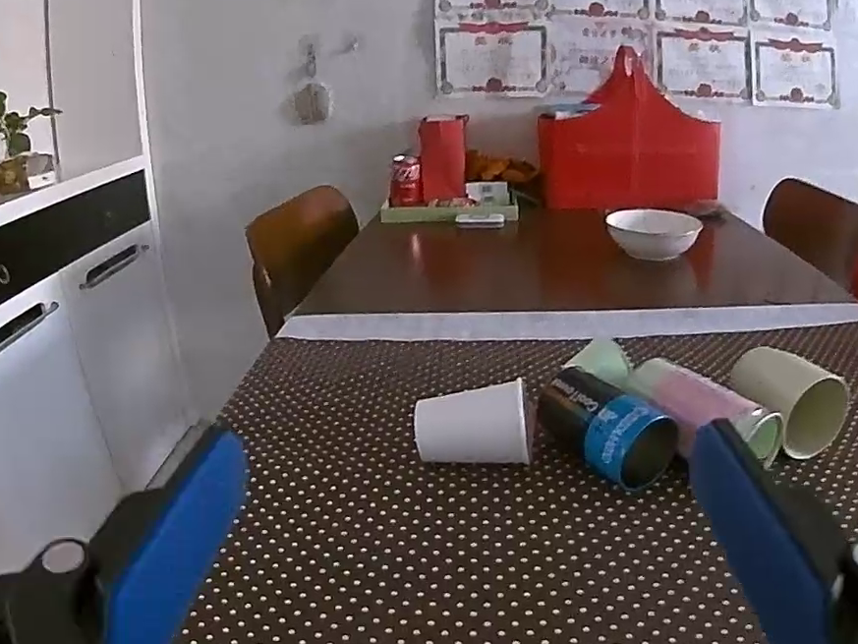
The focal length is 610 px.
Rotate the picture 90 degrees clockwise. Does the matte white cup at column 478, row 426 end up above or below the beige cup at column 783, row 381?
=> above
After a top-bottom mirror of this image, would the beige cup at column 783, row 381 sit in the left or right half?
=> right
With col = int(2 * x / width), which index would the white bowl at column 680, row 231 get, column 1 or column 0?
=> column 1
